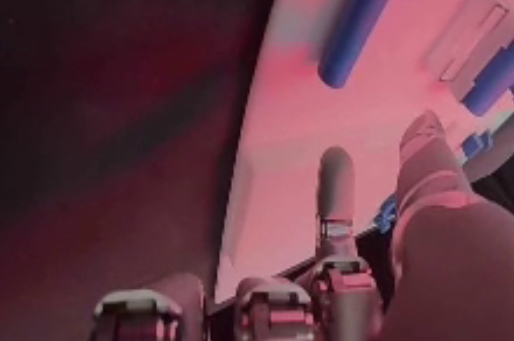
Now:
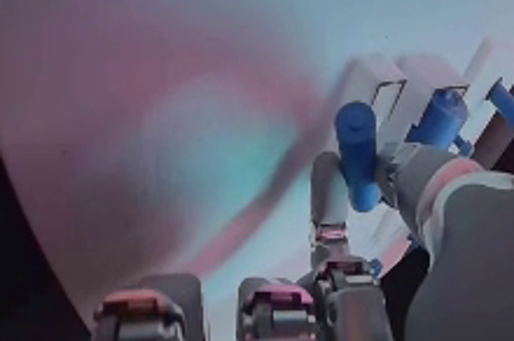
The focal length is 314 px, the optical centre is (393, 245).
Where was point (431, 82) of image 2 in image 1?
out of view
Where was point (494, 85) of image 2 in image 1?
out of view
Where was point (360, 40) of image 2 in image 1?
out of view
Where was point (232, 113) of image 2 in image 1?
out of view
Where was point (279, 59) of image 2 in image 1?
out of view
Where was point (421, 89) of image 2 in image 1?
out of view
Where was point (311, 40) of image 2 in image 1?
out of view
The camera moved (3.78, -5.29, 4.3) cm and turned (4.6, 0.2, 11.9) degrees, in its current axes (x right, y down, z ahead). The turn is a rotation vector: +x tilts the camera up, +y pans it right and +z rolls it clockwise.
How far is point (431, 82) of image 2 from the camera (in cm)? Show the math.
Match in image 1: out of view, so can't triangulate
Depth by eye ≈ 12.9 cm
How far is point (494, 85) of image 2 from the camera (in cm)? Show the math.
Match in image 1: out of view, so can't triangulate
Depth by eye ≈ 23.5 cm
